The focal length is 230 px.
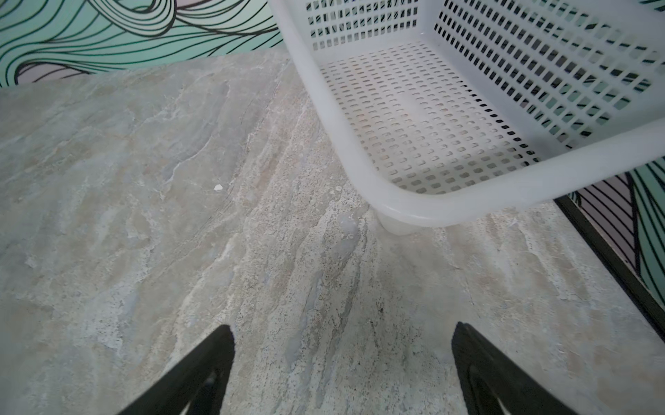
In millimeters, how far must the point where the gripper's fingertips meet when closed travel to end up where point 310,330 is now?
85

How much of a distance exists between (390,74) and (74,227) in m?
0.377

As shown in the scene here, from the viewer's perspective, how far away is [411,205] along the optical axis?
0.097 meters

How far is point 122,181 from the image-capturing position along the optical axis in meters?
0.245

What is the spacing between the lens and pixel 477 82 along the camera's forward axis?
0.952ft

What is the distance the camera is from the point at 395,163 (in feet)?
0.777

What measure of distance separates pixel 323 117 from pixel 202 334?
0.168 meters

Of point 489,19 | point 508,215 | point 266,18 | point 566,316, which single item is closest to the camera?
point 566,316

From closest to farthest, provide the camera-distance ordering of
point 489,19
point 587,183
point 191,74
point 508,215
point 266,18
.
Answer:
point 587,183, point 508,215, point 489,19, point 191,74, point 266,18

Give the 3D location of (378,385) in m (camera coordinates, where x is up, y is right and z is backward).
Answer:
(-0.111, 0.025, -0.152)

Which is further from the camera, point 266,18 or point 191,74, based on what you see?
point 266,18

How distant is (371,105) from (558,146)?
0.638 ft

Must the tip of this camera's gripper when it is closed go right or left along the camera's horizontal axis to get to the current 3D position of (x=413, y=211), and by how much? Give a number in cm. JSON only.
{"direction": "right", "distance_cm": 3.1}

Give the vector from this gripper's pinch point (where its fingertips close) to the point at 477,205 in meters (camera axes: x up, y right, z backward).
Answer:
(0.050, 0.058, -0.004)

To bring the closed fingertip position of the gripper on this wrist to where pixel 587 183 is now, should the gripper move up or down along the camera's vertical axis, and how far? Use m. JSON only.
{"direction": "up", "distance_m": 0.059}

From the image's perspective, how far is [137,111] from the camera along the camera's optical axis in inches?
11.97

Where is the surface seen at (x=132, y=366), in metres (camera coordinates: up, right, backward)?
(-0.105, -0.145, -0.162)

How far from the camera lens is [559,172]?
104 mm

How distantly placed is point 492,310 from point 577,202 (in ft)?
0.460

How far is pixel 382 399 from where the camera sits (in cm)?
14.8

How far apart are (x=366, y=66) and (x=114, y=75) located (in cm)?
37.4

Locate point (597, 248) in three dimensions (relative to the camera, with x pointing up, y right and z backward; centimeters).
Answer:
(-3.5, 21.5, -19.5)

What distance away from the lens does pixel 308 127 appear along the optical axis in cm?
27.7

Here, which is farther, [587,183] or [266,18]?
[266,18]

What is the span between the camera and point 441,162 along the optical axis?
0.236 m

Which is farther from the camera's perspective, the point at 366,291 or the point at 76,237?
the point at 76,237

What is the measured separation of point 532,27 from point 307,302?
32.4 cm
